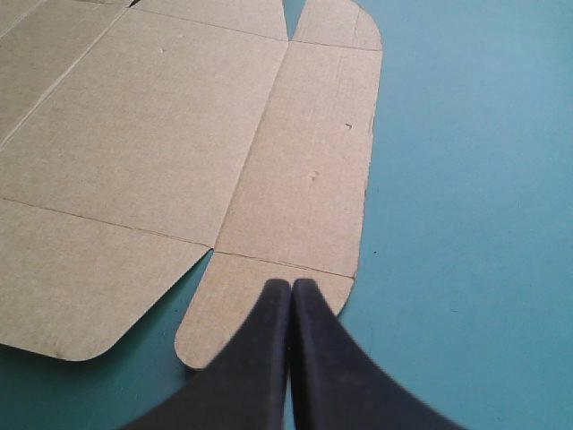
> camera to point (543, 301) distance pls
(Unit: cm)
Roughly 29.5 centimeters from the viewpoint.
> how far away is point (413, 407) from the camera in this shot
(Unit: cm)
6.6 centimeters from the camera.
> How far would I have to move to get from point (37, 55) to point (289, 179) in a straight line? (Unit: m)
Close to 0.277 meters.
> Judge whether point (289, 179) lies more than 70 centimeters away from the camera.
nope
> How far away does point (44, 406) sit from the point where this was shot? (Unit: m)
I'd estimate 0.237 meters.
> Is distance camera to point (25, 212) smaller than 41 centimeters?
yep
